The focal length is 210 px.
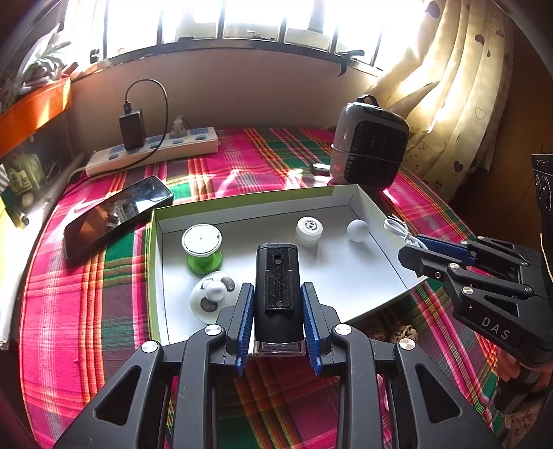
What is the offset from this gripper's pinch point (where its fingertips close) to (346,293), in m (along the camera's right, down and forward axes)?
(0.065, 0.020, 0.058)

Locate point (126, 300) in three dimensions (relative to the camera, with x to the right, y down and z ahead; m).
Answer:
(-0.136, 0.059, 0.151)

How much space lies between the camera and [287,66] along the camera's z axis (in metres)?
0.382

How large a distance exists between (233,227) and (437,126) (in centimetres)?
75.0

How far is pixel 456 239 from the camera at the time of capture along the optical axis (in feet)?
0.914

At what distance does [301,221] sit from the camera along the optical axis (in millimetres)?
217

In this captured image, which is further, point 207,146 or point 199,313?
point 207,146

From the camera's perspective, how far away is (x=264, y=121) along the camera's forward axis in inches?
18.63

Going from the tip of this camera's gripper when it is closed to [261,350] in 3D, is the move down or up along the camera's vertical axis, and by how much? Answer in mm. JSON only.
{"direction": "down", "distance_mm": 21}

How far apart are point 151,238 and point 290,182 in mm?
204

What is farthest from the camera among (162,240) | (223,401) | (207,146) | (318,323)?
(207,146)

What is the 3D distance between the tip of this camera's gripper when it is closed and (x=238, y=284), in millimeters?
49

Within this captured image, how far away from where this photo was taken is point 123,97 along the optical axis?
0.309 m

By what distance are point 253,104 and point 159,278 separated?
44.5 cm

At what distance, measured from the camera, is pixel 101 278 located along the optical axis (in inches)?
6.20

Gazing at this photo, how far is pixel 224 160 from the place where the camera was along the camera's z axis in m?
0.329

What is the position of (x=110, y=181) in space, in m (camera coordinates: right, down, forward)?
(-0.275, -0.089, 0.265)

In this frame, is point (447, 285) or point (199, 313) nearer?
point (447, 285)

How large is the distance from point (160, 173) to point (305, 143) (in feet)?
0.971

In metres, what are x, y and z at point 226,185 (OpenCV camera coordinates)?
(-0.067, -0.066, 0.273)

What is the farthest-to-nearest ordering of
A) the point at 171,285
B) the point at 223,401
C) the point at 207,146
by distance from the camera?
the point at 207,146
the point at 171,285
the point at 223,401

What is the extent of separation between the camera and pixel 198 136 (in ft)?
1.056

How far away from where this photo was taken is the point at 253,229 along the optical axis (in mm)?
225

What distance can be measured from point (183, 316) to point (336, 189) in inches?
8.35

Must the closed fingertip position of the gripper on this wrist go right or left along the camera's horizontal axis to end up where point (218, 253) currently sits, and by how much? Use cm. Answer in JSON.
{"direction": "left", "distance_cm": 5.4}

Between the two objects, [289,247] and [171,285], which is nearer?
[289,247]

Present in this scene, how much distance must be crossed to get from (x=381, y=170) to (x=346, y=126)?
0.088 m
